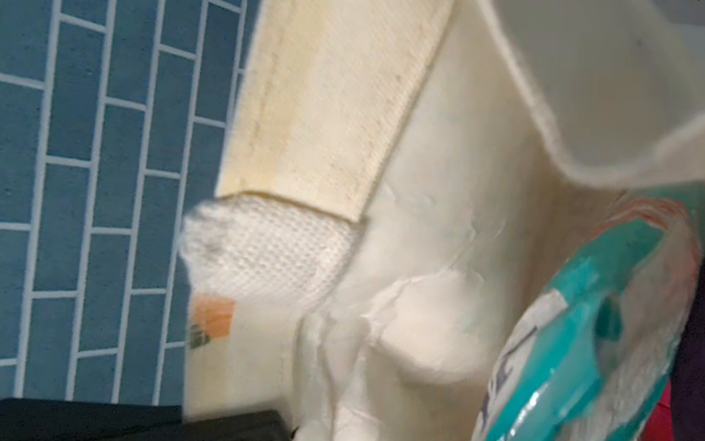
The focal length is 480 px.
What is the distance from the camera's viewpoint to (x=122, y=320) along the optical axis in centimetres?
61.7

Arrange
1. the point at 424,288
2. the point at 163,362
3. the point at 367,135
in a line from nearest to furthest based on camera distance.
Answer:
the point at 367,135, the point at 424,288, the point at 163,362

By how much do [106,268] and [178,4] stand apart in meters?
0.275

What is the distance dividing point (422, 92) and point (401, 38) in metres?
0.012

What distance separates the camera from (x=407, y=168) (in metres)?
0.116

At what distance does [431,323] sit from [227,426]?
64 millimetres

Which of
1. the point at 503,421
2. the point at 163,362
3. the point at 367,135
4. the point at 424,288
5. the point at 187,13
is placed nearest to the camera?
the point at 503,421

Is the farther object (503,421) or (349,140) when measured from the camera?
(349,140)

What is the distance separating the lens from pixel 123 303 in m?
0.614

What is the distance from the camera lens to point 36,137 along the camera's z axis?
549mm

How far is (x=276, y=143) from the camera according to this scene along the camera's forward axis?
0.115 m

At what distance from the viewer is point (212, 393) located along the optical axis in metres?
0.158

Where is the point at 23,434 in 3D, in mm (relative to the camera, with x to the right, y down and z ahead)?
(-80, 51, 147)

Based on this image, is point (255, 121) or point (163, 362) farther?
point (163, 362)

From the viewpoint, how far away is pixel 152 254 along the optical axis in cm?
62.0

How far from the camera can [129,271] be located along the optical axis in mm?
611

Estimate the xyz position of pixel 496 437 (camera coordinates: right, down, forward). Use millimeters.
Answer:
(25, 35, 80)

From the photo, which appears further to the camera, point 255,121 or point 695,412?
point 695,412

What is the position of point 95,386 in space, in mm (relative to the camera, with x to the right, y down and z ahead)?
(-267, 171, 614)

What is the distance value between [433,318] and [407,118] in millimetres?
64

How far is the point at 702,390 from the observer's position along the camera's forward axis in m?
0.145

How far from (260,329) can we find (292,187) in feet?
0.161

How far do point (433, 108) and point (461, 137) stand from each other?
11mm
